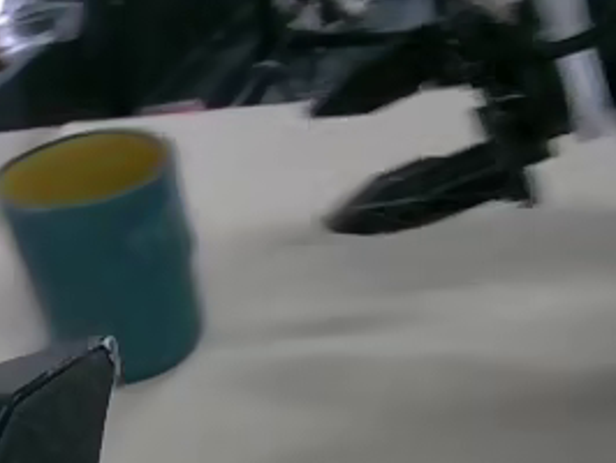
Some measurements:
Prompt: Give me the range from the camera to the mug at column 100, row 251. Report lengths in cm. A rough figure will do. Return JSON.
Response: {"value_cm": 38}

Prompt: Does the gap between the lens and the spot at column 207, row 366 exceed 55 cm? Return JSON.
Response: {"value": false}

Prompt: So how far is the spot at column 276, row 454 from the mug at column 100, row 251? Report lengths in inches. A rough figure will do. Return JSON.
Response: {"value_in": 4}

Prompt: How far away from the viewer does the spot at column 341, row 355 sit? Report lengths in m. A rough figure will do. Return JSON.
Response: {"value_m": 0.42}

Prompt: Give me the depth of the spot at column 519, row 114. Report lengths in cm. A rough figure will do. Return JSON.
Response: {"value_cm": 36}

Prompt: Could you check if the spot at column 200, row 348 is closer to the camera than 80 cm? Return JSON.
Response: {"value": true}

